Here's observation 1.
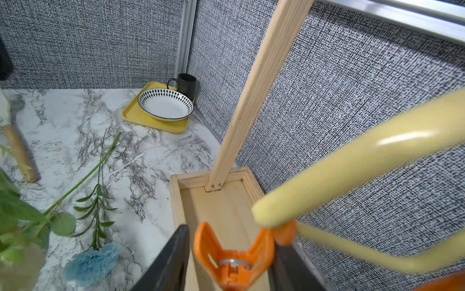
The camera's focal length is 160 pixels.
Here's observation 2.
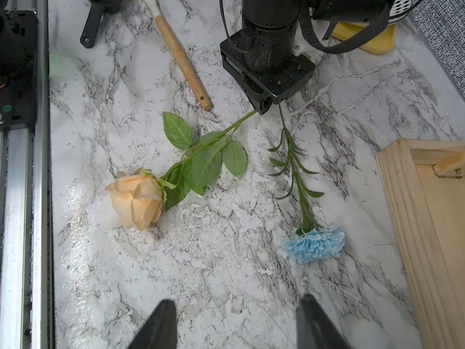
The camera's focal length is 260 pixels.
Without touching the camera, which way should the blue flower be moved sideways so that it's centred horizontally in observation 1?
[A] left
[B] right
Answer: B
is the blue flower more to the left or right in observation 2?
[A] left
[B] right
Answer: B
